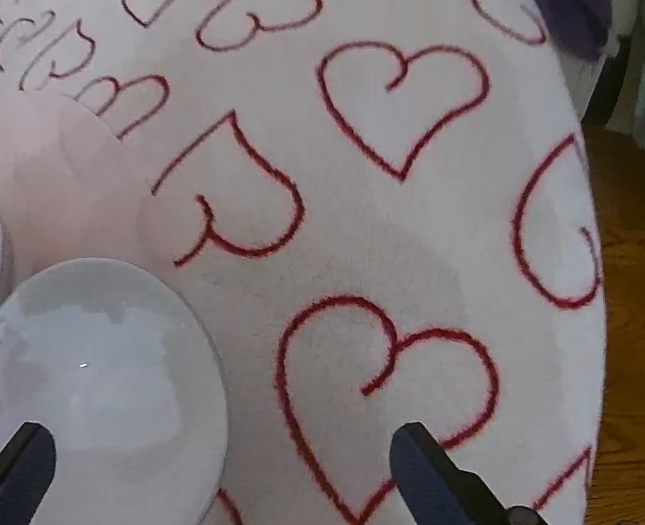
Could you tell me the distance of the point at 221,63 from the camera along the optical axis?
248mm

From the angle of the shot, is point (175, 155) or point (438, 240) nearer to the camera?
point (438, 240)

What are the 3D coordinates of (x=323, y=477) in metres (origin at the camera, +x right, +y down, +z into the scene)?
(0.004, 0.084, 0.159)

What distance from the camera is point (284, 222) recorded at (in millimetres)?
201

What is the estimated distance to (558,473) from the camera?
0.473 ft

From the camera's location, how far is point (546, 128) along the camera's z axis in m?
0.196

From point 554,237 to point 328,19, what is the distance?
179 mm

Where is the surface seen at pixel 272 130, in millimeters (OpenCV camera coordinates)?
(-24, -69, 221)

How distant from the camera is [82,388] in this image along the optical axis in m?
0.158

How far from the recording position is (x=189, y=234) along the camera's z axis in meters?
0.209

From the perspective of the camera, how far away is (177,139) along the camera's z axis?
23.3 centimetres

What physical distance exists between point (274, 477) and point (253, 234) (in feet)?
0.357

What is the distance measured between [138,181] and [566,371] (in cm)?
23.5

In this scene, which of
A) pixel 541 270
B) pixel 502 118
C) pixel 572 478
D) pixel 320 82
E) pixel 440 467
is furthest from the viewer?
pixel 320 82

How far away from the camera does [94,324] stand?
154 mm

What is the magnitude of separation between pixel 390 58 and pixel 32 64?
0.316m

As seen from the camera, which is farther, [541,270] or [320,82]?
[320,82]

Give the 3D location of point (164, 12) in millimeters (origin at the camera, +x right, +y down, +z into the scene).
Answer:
(-110, -200, 287)

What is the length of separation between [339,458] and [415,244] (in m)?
0.093

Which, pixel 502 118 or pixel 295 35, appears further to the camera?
pixel 295 35

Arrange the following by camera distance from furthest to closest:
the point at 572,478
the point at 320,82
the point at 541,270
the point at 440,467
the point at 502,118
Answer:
the point at 320,82, the point at 502,118, the point at 541,270, the point at 572,478, the point at 440,467

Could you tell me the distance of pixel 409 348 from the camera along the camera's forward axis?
0.171m
